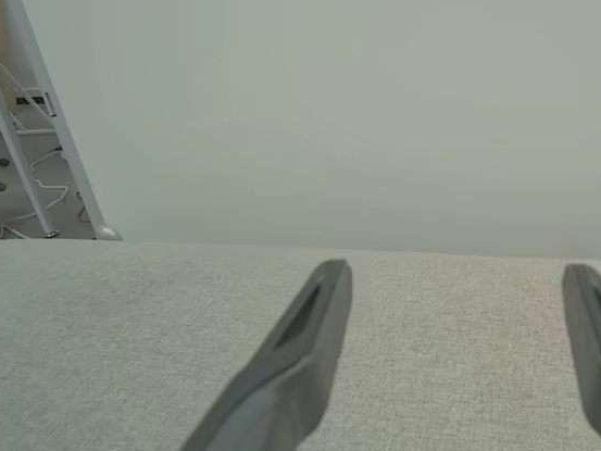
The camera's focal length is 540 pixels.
How far away does the surface at (571, 15) sit from the point where this was shot?
A: 48.3cm B: 23.0cm C: 212.0cm D: 101.2cm
A

Determine whether the surface at (422, 198) or the surface at (488, 434) is closer to the camera.
A: the surface at (422, 198) B: the surface at (488, 434)
B

the depth at the surface at (341, 282)?
A: 16.0cm B: 10.4cm C: 24.6cm
B

Tell me the distance from the viewpoint to the surface at (539, 103).
A: 24.4cm B: 11.1cm C: 53.3cm D: 5.1cm
C

